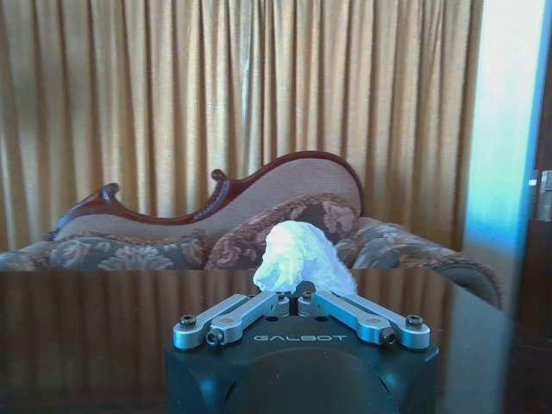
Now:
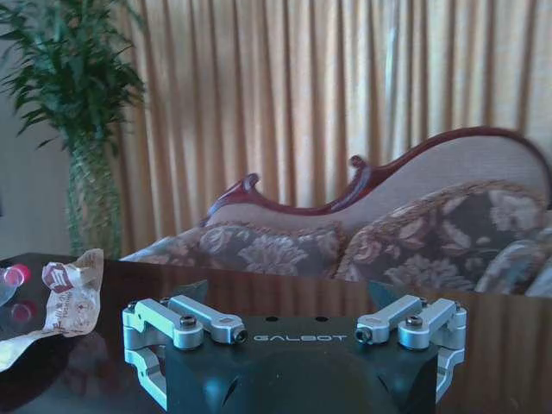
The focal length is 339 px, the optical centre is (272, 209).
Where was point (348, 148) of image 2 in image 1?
[209, 163]
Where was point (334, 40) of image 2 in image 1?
[195, 60]
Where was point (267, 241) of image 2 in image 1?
[131, 251]
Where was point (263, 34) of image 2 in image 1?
[122, 42]
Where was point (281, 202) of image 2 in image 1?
[141, 212]
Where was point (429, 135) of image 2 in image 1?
[277, 155]
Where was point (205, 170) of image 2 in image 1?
[50, 178]
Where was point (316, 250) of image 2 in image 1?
[181, 257]
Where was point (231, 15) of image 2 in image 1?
[85, 15]
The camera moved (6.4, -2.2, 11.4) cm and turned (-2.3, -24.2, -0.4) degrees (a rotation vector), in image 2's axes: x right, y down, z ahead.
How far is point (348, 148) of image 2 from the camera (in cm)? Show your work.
Same point in image 1: (209, 163)
Lens distortion: small
Corrected for the turn = (209, 163) rotated by (2.3, 24.2, 0.4) degrees = (355, 148)
Parallax in x = 355 - 348 = 7 px, too small to triangulate
Depth ≈ 217.3 cm
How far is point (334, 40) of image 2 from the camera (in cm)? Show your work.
Same point in image 1: (195, 60)
Lens distortion: small
Corrected for the turn = (195, 60) rotated by (2.3, 24.2, 0.4) degrees = (341, 44)
Parallax in x = 341 - 334 = 7 px, too small to triangulate
Depth ≈ 207.7 cm
